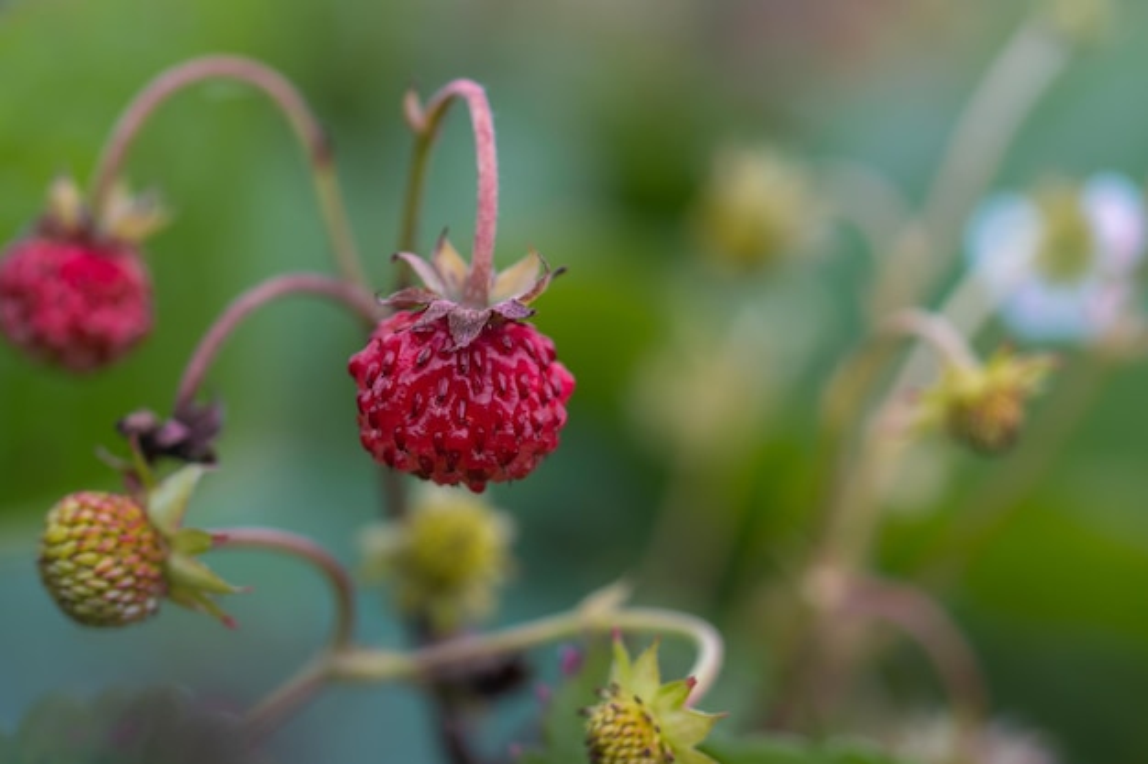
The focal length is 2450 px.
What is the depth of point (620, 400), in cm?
24.2
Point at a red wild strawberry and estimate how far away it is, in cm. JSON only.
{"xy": [463, 376], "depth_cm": 13.4}
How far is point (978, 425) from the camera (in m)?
0.16
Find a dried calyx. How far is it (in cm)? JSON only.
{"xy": [470, 290], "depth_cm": 13.6}
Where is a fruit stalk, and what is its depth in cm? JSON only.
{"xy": [279, 99], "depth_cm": 15.4}
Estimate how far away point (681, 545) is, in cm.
22.8
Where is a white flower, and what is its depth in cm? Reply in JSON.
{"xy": [1060, 257], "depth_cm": 20.1}
